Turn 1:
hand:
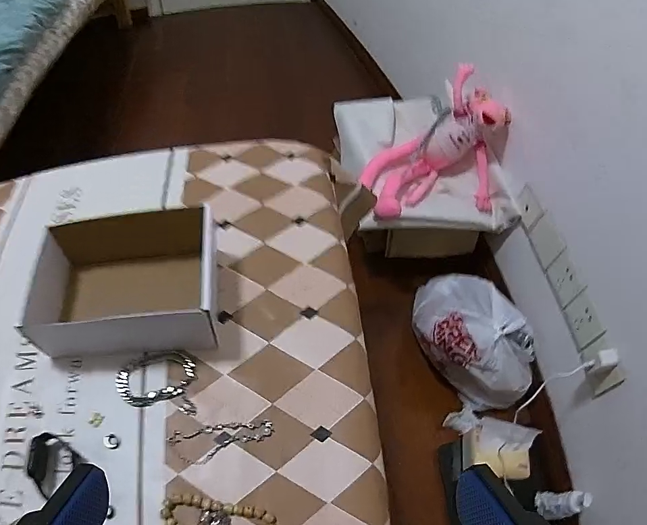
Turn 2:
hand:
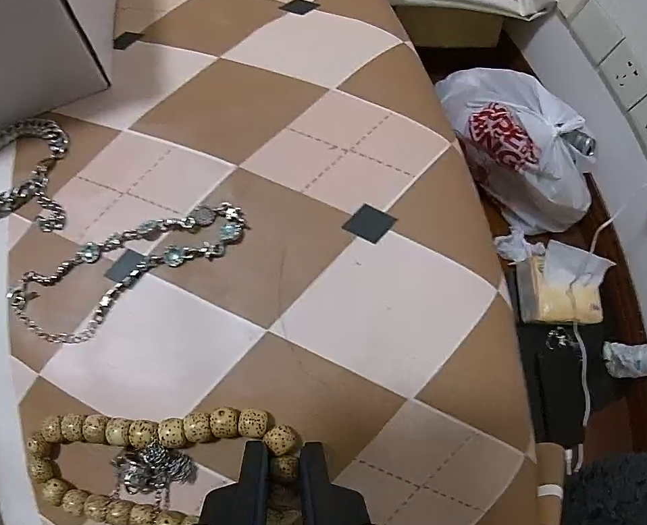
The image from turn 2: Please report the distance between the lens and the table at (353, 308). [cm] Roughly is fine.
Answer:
13 centimeters
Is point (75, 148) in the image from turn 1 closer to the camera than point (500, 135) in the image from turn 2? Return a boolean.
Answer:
False
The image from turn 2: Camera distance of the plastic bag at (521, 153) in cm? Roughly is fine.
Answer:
50 centimeters
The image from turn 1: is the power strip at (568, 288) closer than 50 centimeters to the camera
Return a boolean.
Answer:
False
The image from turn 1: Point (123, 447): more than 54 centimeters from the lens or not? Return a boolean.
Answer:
False
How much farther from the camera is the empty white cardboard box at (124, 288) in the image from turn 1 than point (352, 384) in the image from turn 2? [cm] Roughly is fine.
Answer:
27 centimeters
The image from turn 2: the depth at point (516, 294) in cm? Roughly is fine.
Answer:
59 centimeters
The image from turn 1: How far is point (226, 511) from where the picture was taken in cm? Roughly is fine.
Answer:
28 centimeters
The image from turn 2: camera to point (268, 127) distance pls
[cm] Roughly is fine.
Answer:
15 centimeters
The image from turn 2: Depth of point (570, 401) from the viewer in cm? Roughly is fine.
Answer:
54 centimeters
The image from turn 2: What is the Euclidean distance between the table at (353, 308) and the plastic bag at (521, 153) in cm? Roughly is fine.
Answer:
47 centimeters
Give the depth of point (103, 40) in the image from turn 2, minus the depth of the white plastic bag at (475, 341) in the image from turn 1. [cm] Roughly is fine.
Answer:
-55 centimeters
